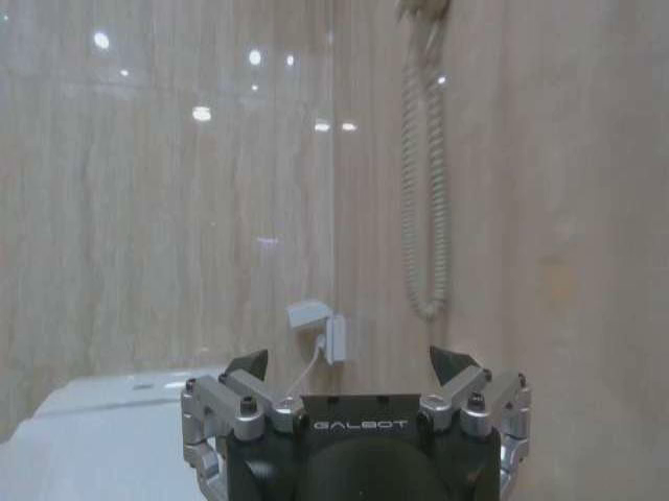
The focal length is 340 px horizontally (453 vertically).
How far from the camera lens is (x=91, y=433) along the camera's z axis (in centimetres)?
55.4

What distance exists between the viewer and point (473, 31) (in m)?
0.365

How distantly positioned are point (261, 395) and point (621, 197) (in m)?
0.232

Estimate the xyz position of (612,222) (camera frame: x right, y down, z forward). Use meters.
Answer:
(0.175, -0.018, 0.218)

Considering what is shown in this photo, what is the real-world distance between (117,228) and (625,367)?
104.9 cm

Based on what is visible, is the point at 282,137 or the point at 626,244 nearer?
the point at 626,244

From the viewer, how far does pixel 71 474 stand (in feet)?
1.616

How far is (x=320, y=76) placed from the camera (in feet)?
3.449

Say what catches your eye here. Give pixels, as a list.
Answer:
- white coiled cord (424, 210)

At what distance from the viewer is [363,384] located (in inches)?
28.17

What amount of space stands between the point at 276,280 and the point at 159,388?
395mm

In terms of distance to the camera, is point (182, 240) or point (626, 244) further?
point (182, 240)

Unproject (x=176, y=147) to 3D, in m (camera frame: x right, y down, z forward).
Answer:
(-0.461, -0.238, 0.951)

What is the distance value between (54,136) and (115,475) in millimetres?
754

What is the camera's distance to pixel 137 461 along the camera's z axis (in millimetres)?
516

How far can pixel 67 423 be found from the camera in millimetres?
571

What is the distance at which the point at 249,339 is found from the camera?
0.964 meters

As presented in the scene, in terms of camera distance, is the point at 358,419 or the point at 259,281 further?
the point at 259,281
